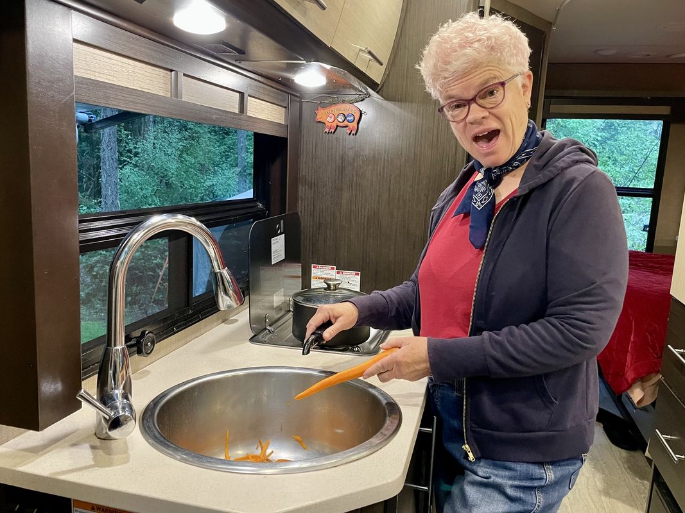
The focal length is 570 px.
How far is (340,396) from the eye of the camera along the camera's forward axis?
143 cm

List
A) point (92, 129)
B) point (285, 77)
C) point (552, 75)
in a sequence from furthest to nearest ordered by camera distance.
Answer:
point (552, 75) → point (285, 77) → point (92, 129)

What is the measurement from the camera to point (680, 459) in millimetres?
1859

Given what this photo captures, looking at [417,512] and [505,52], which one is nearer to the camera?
[505,52]

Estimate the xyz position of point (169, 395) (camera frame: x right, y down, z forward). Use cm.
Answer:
(-39, 32, 127)

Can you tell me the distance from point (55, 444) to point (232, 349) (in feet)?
2.14

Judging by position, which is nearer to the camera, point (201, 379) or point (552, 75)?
point (201, 379)

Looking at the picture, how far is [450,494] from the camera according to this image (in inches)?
50.9

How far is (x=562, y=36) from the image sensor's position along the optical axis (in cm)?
433

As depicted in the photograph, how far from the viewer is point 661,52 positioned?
15.8 feet

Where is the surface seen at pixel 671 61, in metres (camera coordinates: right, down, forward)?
(2.96, -1.76, 5.22)

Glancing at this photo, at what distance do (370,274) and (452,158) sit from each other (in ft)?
1.74

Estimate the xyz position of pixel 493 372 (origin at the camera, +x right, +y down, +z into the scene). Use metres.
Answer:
(0.28, 0.22, 1.06)

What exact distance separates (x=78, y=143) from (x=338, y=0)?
0.72 meters

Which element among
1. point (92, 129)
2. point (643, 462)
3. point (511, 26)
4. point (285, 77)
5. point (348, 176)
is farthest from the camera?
point (643, 462)

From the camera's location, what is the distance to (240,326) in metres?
1.88

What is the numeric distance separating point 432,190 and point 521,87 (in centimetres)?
95

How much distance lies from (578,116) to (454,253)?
4.97 m

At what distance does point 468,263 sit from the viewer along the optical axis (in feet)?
3.87

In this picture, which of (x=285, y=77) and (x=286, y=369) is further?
(x=285, y=77)

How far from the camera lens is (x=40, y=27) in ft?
2.87

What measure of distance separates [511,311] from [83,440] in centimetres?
84

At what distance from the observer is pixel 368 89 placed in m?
2.03
